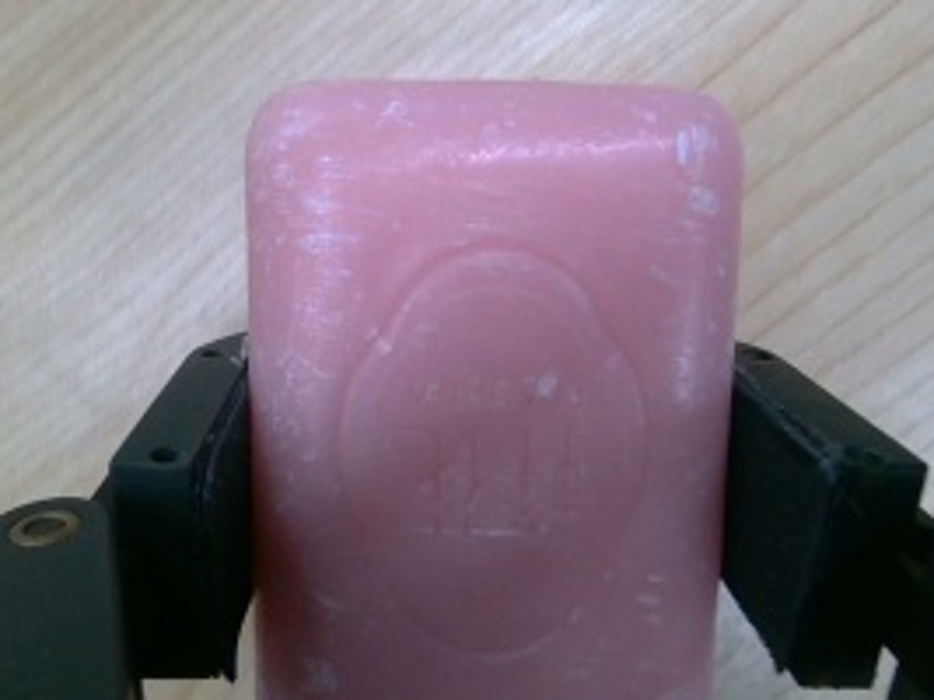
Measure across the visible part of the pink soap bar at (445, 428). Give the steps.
Real span ≈ 4.8 cm
Endpoints: (257, 428), (725, 428)
Apparent span = 725 - 257 = 468 px
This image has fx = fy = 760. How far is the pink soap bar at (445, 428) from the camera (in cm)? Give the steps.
Depth = focal length · real span / apparent span = 760 · 4.8 / 468 = 7.8 cm
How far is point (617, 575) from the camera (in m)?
0.078
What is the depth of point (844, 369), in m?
0.122
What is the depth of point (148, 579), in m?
0.072
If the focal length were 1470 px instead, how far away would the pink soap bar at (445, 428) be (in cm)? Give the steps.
Depth = focal length · real span / apparent span = 1470 · 4.8 / 468 = 15.1 cm
